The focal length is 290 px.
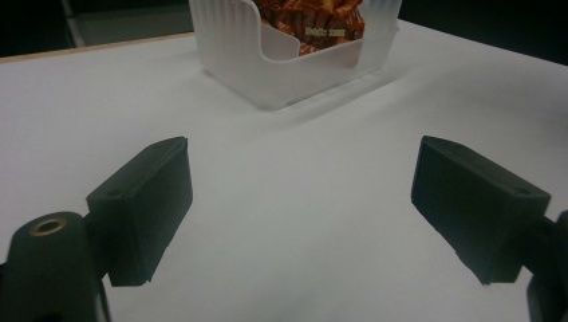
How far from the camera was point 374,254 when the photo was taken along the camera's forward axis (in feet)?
0.55

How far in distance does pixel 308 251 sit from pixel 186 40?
38.6cm

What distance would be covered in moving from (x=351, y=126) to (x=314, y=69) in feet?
0.22

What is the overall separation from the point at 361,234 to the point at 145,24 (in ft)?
5.68

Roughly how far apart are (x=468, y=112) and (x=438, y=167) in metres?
0.30

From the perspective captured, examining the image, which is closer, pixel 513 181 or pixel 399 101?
pixel 513 181

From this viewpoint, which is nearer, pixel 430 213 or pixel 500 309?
pixel 430 213

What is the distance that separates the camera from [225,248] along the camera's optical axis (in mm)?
162

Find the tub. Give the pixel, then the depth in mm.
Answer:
[295,74], 267 mm

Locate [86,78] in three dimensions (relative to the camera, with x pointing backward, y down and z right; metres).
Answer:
(-0.307, -0.088, -0.211)

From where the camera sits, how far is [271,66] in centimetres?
25.7

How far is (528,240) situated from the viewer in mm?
66

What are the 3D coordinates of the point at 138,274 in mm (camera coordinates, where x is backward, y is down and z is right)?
(-69, 27, -35)

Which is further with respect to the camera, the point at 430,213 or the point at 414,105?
the point at 414,105

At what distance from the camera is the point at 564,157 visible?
271mm

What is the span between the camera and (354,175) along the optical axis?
0.732ft

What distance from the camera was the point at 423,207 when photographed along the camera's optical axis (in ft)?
0.30

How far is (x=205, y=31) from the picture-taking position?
305mm
